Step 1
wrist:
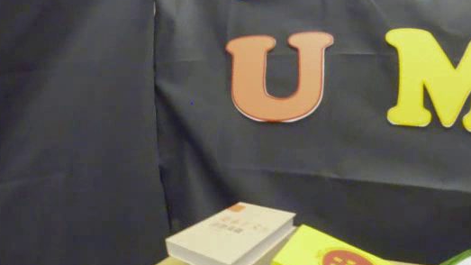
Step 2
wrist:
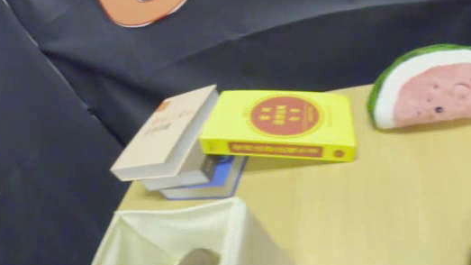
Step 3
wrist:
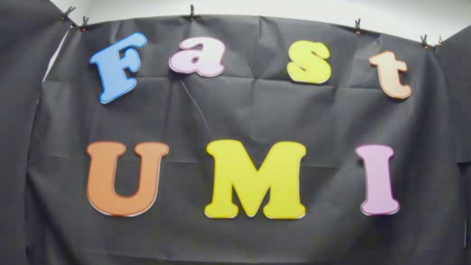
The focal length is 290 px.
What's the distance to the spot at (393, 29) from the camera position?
127.2 cm
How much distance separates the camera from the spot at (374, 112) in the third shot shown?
108.6 cm
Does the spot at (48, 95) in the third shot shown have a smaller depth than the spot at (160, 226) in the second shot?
nope
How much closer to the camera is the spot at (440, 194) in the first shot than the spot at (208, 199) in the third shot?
38.2 cm
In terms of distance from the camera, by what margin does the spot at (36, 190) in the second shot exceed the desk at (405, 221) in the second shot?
46.4 cm
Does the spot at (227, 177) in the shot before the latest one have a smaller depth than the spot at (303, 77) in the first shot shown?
yep
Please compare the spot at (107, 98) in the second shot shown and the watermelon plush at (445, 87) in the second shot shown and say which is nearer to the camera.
the watermelon plush at (445, 87) in the second shot shown
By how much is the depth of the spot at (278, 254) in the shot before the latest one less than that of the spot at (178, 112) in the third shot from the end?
68.1 cm
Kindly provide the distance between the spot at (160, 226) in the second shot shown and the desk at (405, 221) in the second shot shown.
31.6 cm
